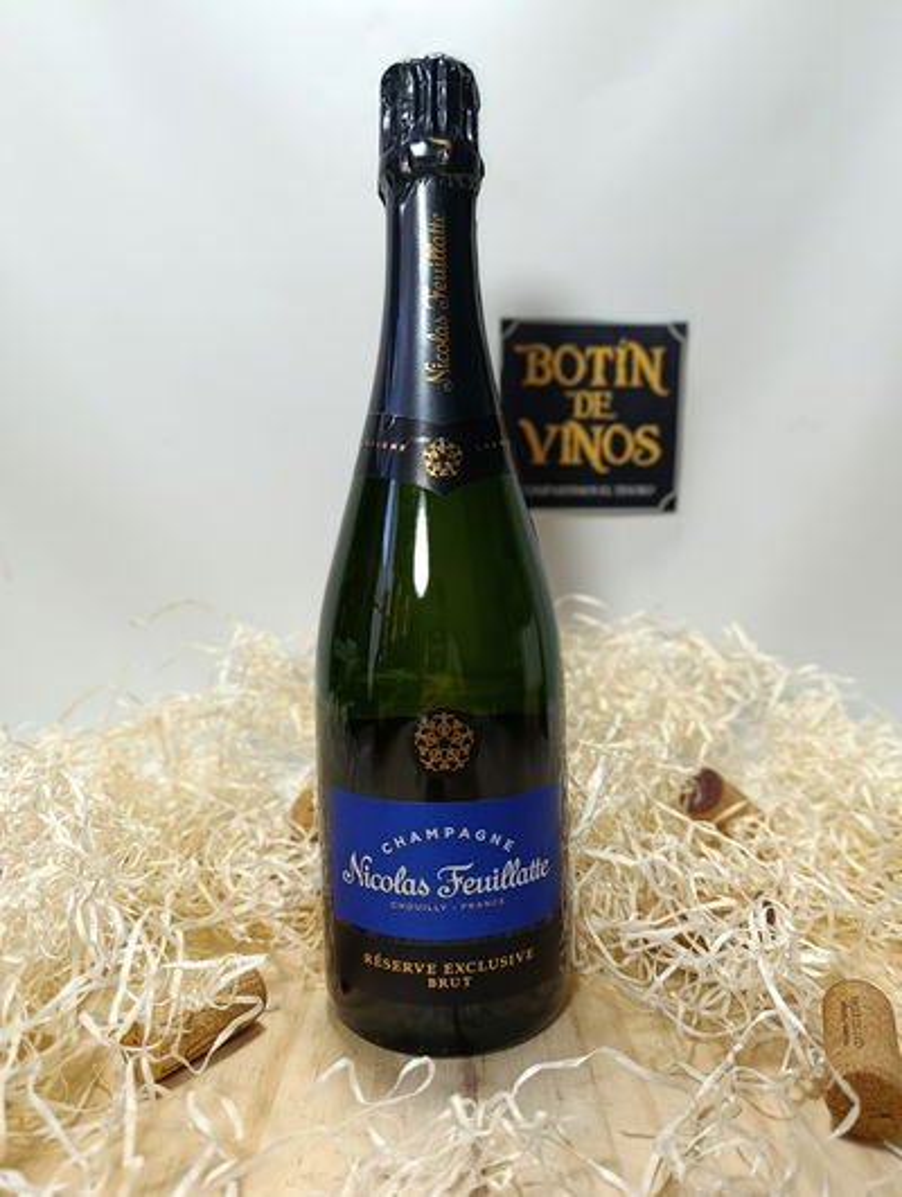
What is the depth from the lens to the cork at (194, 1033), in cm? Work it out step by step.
Edge pixels: (126, 1055), (266, 986)
Real size parallel to the image plane ≈ 5.0 cm
Size in pixels = sqrt((266 - 126)^2 + (1055 - 986)^2) = 156 px
Focal length ≈ 800 px
Distance from the camera = focal length * real size / size in pixels = 800 * 5.0 / 156 = 25.6 cm
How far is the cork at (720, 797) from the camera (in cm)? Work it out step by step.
Edge pixels: (690, 778), (737, 818)
Real size parallel to the image plane ≈ 3.0 cm
Size in pixels = sqrt((737 - 690)^2 + (818 - 778)^2) = 62 px
Distance from the camera = focal length * real size / size in pixels = 800 * 3.0 / 62 = 38.7 cm
